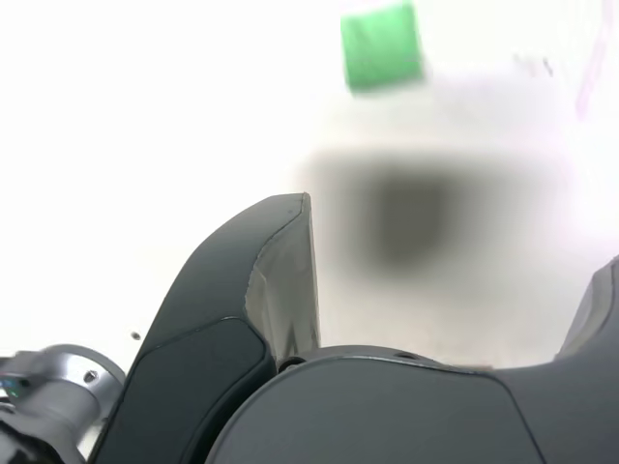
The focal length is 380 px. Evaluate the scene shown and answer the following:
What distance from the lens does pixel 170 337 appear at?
7.1cm

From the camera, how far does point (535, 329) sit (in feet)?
1.025

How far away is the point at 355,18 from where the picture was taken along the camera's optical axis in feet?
0.735

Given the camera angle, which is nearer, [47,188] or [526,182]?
[526,182]

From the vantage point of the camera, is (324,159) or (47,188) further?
(47,188)

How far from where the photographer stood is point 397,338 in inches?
12.94

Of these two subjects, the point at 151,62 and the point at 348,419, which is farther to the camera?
the point at 151,62

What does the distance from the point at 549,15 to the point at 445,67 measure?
0.061 m

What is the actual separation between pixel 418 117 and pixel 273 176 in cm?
10.7

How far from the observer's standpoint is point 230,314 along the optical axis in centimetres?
7.3

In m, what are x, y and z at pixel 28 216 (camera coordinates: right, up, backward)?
(-0.228, 0.013, -0.306)

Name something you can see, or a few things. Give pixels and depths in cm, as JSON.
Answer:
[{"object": "green cube", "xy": [381, 46], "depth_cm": 22.8}]

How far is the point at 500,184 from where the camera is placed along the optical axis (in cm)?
26.2

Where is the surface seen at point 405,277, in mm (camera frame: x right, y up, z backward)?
(79, -36, -301)

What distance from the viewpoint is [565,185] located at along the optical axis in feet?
0.846

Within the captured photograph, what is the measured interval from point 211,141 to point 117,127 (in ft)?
0.225

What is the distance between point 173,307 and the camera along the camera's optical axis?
7.7 cm

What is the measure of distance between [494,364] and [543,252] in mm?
115
